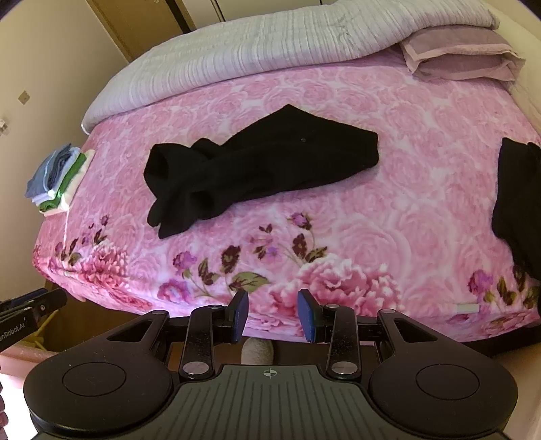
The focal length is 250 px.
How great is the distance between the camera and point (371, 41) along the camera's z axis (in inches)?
25.12

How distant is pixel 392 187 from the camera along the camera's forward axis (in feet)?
1.61

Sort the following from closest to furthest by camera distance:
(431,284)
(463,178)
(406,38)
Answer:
(431,284)
(463,178)
(406,38)

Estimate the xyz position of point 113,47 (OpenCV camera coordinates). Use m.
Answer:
(-1.658, -1.961, 1.710)

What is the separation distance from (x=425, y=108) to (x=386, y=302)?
57.2 centimetres

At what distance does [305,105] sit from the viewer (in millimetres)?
687

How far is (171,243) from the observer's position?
57.3 cm

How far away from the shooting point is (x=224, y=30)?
36.29 inches

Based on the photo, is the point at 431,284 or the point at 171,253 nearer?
the point at 431,284

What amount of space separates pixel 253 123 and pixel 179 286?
485 mm

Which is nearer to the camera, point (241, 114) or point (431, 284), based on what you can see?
point (431, 284)

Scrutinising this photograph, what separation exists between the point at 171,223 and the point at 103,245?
269 mm

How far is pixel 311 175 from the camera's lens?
537 millimetres

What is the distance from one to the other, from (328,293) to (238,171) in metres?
0.35

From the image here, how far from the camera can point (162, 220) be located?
0.60m

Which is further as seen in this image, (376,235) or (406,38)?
(406,38)

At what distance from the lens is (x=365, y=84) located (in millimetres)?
669

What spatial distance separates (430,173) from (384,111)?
0.24 meters

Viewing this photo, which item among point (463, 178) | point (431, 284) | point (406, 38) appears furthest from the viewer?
point (406, 38)

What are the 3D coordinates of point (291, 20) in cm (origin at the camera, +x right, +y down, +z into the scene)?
(8.8, -94.1, 81.7)

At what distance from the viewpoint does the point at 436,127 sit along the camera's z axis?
530 millimetres

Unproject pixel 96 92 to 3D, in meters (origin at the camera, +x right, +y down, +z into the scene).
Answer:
(-1.677, -1.364, 1.701)

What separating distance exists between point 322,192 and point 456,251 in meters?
0.31
